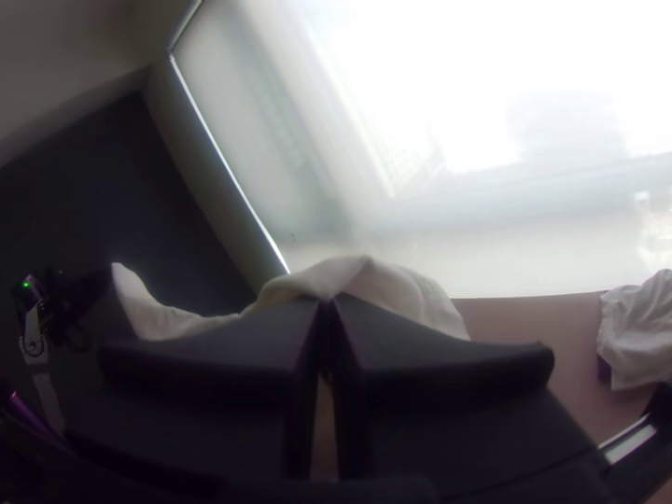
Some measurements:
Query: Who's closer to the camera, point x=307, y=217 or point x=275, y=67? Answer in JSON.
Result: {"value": "point x=275, y=67"}
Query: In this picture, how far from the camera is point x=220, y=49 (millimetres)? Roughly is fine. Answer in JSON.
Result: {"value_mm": 960}
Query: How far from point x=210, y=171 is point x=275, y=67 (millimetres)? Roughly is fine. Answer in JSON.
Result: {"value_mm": 775}
